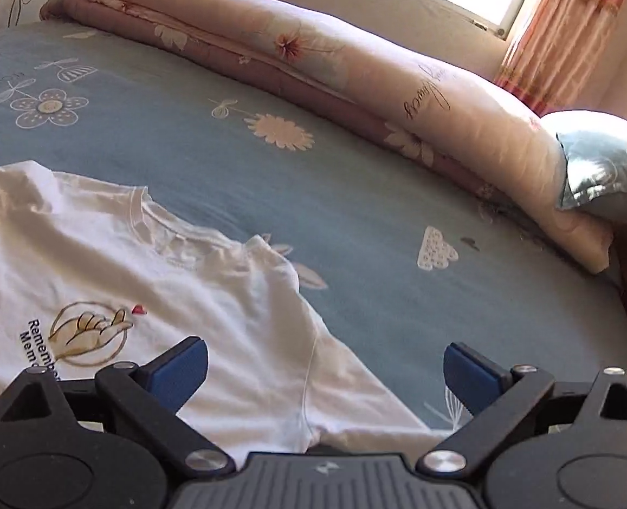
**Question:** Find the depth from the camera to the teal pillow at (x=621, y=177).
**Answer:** ~0.677 m

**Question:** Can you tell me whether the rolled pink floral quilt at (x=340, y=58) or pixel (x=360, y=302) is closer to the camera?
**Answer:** pixel (x=360, y=302)

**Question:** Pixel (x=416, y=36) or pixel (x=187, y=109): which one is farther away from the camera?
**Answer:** pixel (x=416, y=36)

